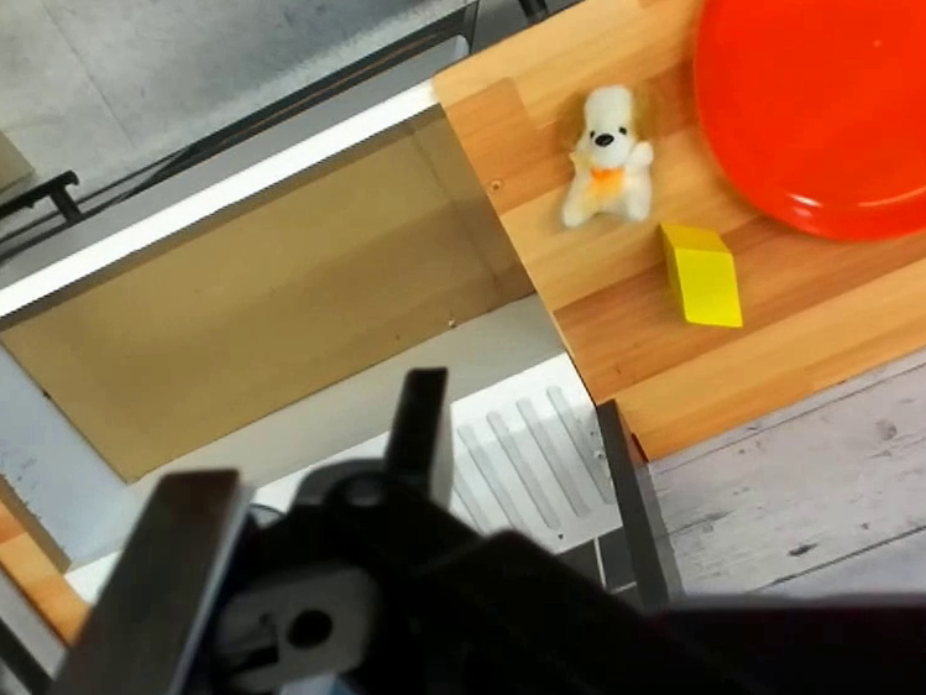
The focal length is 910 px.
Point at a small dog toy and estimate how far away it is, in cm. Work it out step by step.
Position in the image: (611, 160)
Edges: (606, 87), (606, 214)
Size in pixels = 214 - 87 = 127 px
Physical size ≈ 5.9 cm
Distance = focal length · physical size / size in pixels = 910 · 5.9 / 127 = 42.3 cm
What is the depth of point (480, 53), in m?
0.43
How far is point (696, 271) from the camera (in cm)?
41.1
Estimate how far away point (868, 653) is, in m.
0.09
